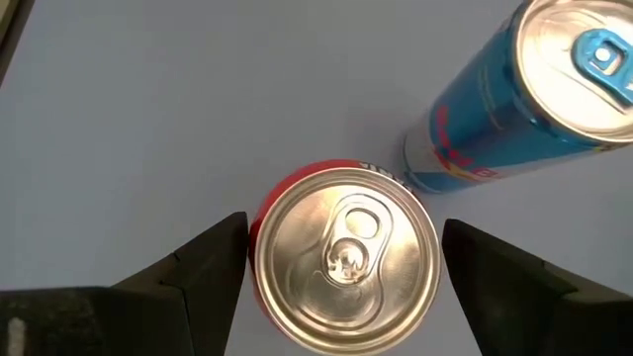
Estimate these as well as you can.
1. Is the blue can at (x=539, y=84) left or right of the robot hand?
right
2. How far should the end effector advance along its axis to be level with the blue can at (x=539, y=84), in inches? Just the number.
0.3
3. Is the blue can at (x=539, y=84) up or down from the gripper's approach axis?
up
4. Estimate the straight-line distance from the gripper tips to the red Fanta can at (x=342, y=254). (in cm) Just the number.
1.2
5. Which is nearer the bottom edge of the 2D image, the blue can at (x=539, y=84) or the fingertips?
the fingertips
